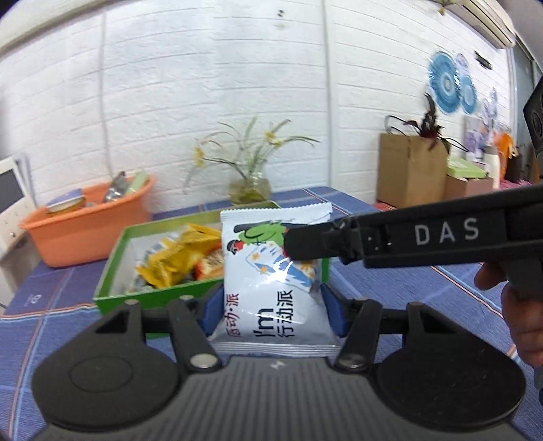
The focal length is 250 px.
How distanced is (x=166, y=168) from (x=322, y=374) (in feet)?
2.245

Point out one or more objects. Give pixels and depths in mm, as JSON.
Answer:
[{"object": "green box", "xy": [112, 271], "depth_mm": 283}, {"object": "blue checked tablecloth", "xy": [407, 295], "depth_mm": 304}, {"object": "snack packet", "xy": [272, 288], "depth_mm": 136}]

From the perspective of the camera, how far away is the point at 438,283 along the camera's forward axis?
1.045 feet

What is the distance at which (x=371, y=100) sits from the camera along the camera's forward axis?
76.9cm

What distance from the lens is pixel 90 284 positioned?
1.118 ft

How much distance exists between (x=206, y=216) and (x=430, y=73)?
3.556 ft

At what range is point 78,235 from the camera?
1.185 ft

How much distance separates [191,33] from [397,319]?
0.755 metres

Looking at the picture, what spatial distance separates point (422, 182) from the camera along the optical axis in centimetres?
77.7

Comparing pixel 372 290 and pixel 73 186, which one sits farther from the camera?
pixel 73 186

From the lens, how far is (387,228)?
0.083 m

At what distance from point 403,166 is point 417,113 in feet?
1.065

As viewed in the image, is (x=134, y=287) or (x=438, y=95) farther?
(x=438, y=95)

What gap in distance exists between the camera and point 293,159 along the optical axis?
75.6 centimetres

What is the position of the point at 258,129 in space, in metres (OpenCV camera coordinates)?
(-0.062, -0.274, 0.682)

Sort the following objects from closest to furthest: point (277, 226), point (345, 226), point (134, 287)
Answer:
1. point (345, 226)
2. point (277, 226)
3. point (134, 287)

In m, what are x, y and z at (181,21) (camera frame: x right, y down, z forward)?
(-0.268, -0.554, 0.480)

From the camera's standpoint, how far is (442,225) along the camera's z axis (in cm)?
6.7
